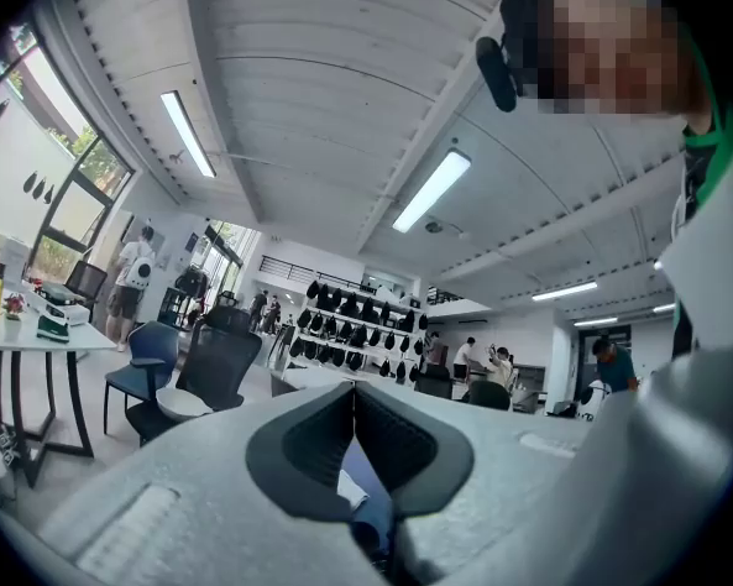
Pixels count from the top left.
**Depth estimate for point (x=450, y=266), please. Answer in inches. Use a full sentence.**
The camera sees point (x=450, y=266) at a depth of 141.3 inches.

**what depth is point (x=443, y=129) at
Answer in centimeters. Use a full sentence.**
From the lens, point (x=443, y=129) is about 123.1 centimeters away.

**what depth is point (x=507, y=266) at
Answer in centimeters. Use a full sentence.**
Measured from the camera, point (x=507, y=266) is 298.9 centimeters away.

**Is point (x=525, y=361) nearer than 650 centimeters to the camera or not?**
Yes.

